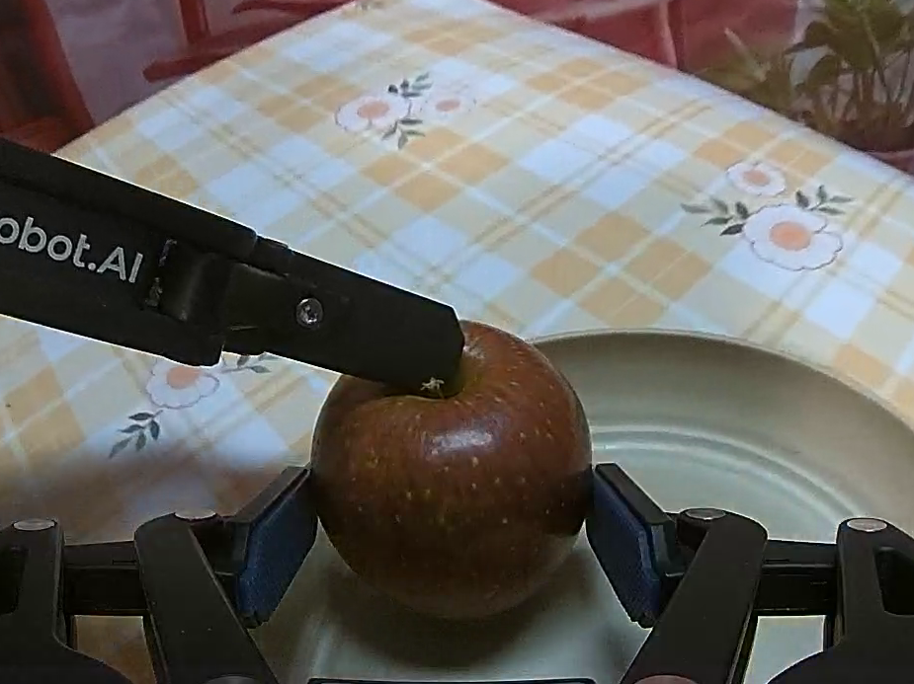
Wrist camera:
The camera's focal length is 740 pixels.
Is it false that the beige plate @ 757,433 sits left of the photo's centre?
Yes

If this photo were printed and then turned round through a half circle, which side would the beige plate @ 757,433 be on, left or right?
Left

